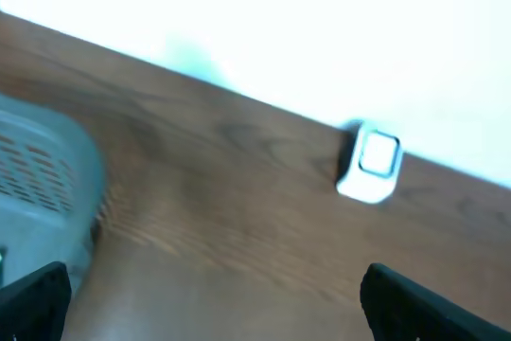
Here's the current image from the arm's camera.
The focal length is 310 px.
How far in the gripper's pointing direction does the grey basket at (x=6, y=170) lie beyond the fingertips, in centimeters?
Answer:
It's 24.6 centimeters.
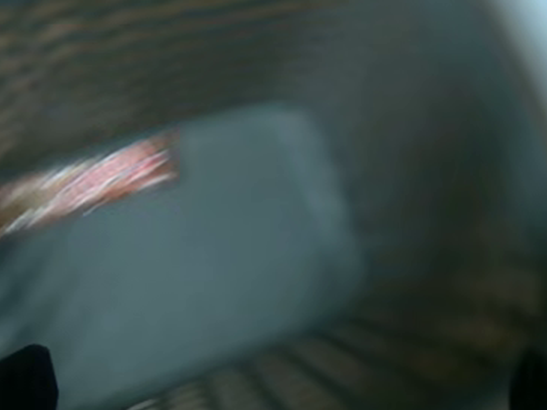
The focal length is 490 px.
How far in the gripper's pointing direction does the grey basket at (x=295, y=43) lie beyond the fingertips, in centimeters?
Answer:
It's 34.2 centimeters.
